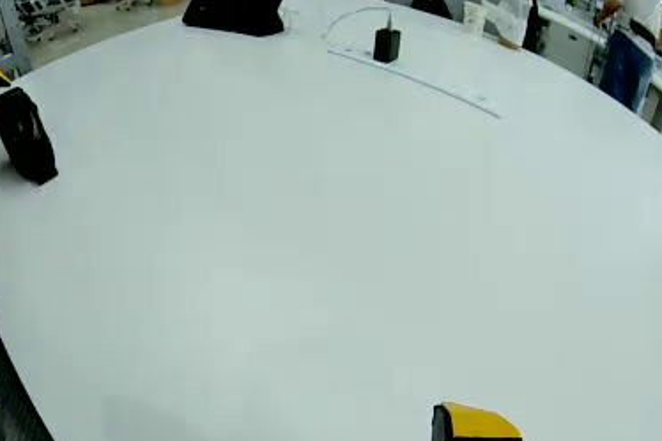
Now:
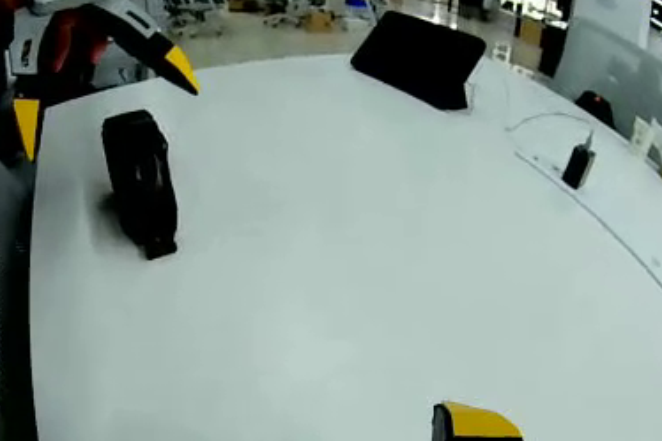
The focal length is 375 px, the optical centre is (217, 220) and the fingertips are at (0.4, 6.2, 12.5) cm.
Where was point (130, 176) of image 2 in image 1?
[14, 130]
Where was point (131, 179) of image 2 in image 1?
[16, 132]
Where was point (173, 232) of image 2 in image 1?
[53, 164]
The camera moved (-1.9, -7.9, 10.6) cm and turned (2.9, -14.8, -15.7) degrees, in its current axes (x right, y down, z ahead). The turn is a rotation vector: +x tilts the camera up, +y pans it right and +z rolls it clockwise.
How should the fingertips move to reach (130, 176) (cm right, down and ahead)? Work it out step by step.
Same point in image 1: (14, 130)
Lens distortion: too large to triangulate
Depth by eye ≈ 27.2 cm
Right of the camera ≈ -6.5 cm
Down from the camera ≈ -3.3 cm
Offset = (right, down, depth) − fingertips = (-6.5, -3.3, 27.2) − (0.4, 6.2, 12.5) = (-6.9, -9.5, 14.7) cm
Between the fingers? no
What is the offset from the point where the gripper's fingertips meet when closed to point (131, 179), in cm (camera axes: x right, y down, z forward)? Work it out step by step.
Same point in image 1: (16, 132)
Lens distortion: too large to triangulate
Depth by eye ≈ 27.2 cm
Right of the camera ≈ -6.4 cm
Down from the camera ≈ -3.0 cm
Offset = (right, down, depth) − fingertips = (-6.4, -3.0, 27.2) − (0.4, 6.2, 12.5) = (-6.8, -9.2, 14.7) cm
Between the fingers? no
